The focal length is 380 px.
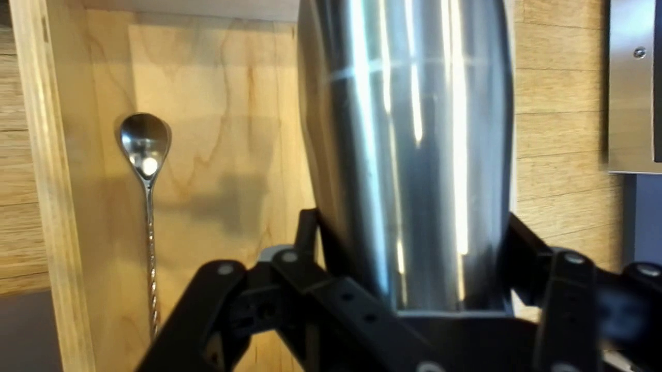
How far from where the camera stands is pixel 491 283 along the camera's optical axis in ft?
0.450

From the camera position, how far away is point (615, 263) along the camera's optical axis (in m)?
1.328

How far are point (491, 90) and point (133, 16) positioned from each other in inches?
8.77

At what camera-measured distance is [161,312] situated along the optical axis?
25.6cm

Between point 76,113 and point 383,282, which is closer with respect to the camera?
point 383,282

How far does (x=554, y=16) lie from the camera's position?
115.4cm

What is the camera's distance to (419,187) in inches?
4.96

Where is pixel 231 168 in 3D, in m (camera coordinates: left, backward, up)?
(0.072, -0.267, 0.014)

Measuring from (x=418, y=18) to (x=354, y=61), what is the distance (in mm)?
24

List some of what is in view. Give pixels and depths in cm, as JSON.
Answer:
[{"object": "silver cup", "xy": [408, 155], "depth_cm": 12.5}]

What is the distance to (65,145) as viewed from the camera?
0.158 meters

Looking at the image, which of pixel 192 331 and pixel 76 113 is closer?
pixel 192 331

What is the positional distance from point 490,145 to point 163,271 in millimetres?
221

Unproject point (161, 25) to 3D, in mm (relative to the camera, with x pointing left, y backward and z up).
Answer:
(111, -244, 104)

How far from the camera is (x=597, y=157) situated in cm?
126.4

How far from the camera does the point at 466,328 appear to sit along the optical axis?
92 millimetres

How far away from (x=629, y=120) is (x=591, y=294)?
4.611ft

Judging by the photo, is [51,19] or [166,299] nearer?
[51,19]
